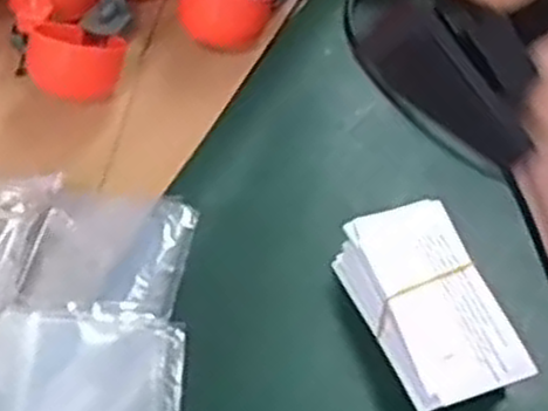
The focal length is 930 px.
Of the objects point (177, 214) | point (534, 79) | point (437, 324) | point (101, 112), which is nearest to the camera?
point (534, 79)

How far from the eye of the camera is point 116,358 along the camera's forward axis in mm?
492

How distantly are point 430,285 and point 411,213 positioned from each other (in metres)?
0.05

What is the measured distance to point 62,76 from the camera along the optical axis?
0.58 m

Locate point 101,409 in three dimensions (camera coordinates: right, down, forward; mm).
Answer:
(-88, 104, 475)

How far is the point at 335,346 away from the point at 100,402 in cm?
12.9

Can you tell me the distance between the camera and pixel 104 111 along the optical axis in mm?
611

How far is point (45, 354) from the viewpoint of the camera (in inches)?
19.10

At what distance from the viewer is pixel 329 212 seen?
554mm

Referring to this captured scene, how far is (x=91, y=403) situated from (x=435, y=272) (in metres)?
0.19

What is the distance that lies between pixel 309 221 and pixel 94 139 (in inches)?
5.96

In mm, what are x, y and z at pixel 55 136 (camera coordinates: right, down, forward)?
(-140, -44, 593)

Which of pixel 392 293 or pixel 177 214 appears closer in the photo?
pixel 392 293

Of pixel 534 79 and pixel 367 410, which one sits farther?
pixel 367 410

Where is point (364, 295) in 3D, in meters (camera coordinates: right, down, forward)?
(0.050, 0.050, 0.516)

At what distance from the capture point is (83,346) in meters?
0.49

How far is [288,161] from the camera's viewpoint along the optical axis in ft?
1.89

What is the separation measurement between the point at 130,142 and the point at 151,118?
0.02 metres

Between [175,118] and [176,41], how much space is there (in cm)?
6.8

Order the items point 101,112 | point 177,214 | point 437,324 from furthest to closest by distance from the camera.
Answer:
point 101,112 → point 177,214 → point 437,324

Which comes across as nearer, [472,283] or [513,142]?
[513,142]

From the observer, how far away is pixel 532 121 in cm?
34.1

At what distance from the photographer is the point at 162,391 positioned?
0.48 meters
